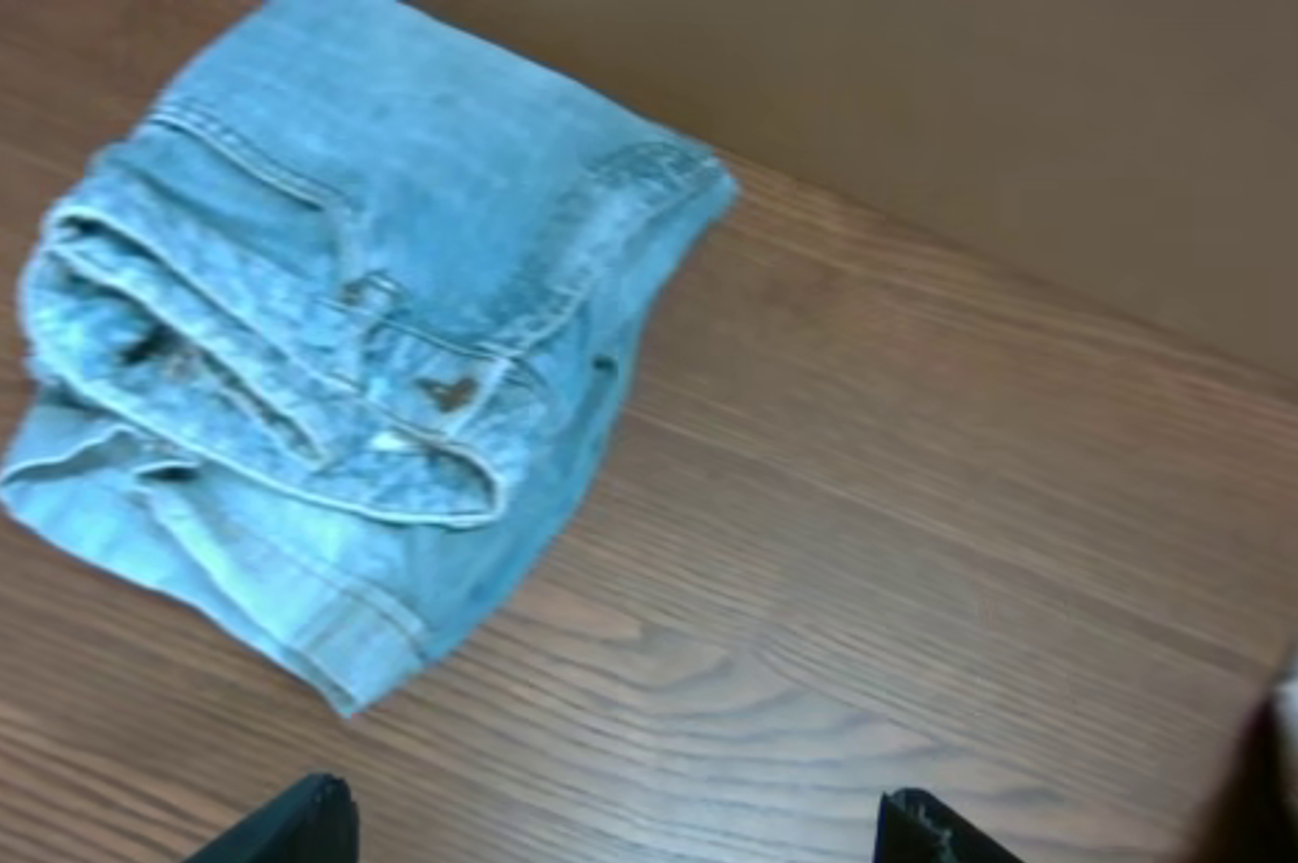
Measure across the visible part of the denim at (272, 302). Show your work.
Physical size ≈ 20.9 cm
Opposite edges: (66, 197), (594, 466)
Size in pixels = sqrt((594 - 66)^2 + (466 - 197)^2) = 593 px
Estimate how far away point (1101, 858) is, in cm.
36.6
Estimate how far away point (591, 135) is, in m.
0.388
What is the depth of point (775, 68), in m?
0.411
